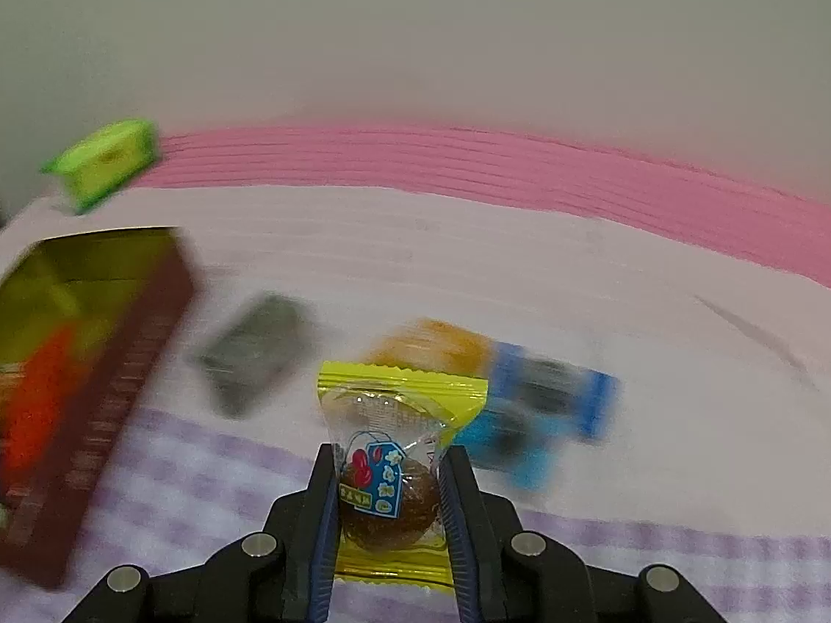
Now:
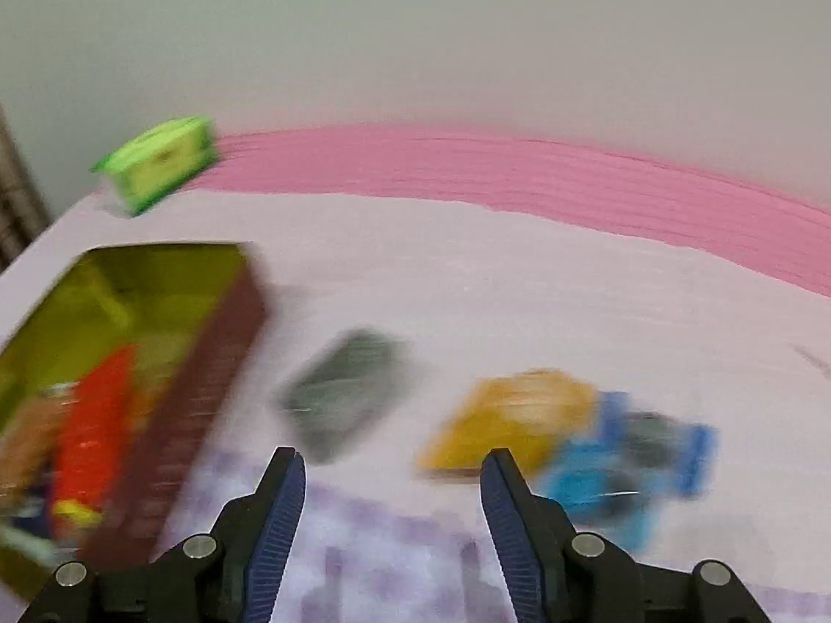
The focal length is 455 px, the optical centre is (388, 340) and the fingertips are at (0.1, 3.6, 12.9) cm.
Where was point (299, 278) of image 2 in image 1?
[224, 260]
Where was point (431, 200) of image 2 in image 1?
[352, 187]
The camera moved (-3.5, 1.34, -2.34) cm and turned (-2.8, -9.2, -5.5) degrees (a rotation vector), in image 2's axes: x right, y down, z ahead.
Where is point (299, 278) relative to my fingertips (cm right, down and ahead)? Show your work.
Same point in image 1: (224, 260)
Lens distortion: too large to triangulate
Depth ~ 29.8 cm
Right of the camera = (x - centre x) * depth / focal length = (299 - 388) * 29.8 / 455 = -5.8 cm
Down from the camera = (y - centre y) * depth / focal length = (278 - 340) * 29.8 / 455 = -4.1 cm
From the fingertips = (right, down, depth) - fingertips = (-5.8, -4.1, 29.8) - (0.1, 3.6, 12.9) = (-5.9, -7.7, 16.9) cm
Is that point where the fingertips would close? no
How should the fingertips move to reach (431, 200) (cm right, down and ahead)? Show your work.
Same point in image 1: (352, 187)
Lens distortion: too large to triangulate
Depth ~ 34.2 cm
Right of the camera ~ 3.4 cm
Down from the camera ~ -10.9 cm
From the fingertips = (right, down, depth) - fingertips = (3.4, -10.9, 34.2) - (0.1, 3.6, 12.9) = (3.3, -14.5, 21.3) cm
Is that point where the fingertips would close? no
